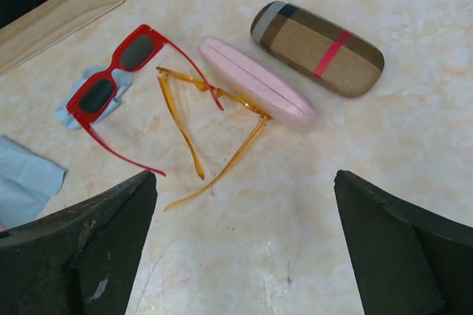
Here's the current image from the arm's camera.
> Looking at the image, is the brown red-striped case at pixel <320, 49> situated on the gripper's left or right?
right
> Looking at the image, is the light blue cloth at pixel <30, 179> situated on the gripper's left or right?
left
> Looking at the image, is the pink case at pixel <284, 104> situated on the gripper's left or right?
right
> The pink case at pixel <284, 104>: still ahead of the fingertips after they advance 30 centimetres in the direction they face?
no
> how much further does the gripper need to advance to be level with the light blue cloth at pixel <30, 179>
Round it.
14 centimetres
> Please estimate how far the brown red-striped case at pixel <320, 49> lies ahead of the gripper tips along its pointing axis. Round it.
20 centimetres
